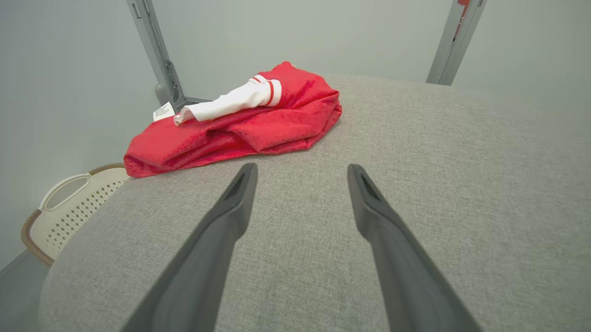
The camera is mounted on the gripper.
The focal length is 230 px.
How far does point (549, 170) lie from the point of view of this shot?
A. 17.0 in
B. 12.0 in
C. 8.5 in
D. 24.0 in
C
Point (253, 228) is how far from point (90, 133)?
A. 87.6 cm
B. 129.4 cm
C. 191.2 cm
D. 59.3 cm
D
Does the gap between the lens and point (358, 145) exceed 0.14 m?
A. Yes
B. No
A
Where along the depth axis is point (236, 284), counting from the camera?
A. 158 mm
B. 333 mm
A
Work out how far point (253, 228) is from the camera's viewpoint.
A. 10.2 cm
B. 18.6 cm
B
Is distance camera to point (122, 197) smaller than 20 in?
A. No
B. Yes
B
